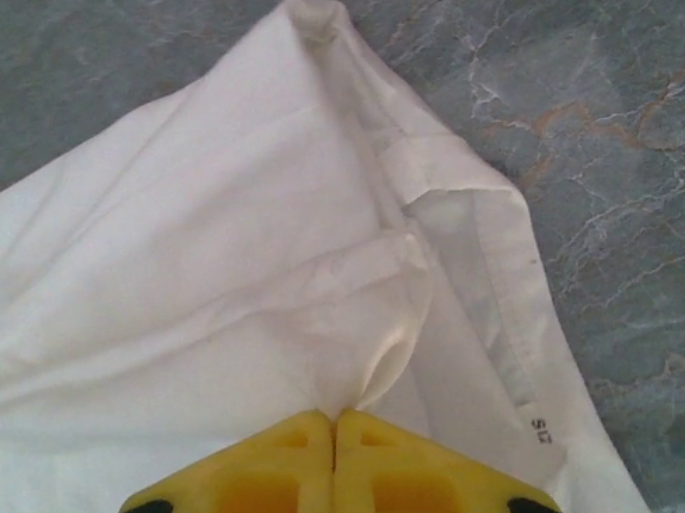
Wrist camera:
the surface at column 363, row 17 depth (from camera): 6.9 inches
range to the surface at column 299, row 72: 5.9 inches
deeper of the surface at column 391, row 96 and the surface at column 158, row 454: the surface at column 158, row 454
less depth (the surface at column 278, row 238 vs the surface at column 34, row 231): the surface at column 278, row 238
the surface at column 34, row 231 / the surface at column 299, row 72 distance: 4.8 inches
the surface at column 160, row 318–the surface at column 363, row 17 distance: 4.6 inches
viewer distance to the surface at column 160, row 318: 6.9 inches
